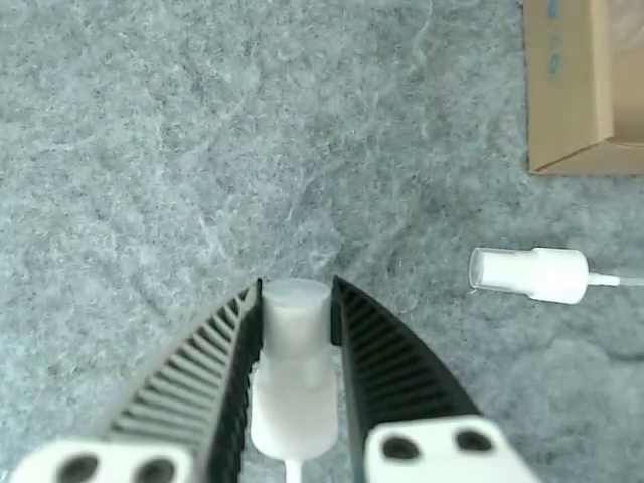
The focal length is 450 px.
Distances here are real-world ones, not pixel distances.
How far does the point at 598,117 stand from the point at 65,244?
20.8 centimetres

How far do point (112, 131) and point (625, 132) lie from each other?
0.721ft

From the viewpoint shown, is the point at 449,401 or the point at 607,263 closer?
the point at 449,401

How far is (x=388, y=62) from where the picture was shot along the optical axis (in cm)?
19.7

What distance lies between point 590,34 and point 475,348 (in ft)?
0.40

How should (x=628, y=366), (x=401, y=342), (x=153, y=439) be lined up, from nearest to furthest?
(x=153, y=439) → (x=401, y=342) → (x=628, y=366)

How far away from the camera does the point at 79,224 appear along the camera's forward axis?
0.642 ft

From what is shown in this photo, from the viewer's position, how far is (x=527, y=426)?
18.6 cm

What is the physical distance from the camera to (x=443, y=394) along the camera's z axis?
89 millimetres

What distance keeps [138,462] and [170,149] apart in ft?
0.49

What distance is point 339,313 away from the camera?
0.13 metres

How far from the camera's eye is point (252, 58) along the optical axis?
19.8 cm

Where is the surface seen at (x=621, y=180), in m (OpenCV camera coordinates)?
(0.127, -0.027, 0.192)

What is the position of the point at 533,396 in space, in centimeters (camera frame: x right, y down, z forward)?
(8.7, 6.2, 18.6)

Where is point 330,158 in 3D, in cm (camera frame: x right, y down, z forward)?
(0.4, -3.7, 19.5)

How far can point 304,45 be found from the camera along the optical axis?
0.650ft

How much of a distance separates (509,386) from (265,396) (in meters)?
0.11

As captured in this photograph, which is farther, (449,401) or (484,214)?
(484,214)

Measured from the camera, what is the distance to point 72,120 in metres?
0.20

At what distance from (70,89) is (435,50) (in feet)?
0.52

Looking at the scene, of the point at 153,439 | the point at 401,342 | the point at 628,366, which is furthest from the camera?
the point at 628,366

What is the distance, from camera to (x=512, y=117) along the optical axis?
0.19 m

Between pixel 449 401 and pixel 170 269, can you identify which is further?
pixel 170 269
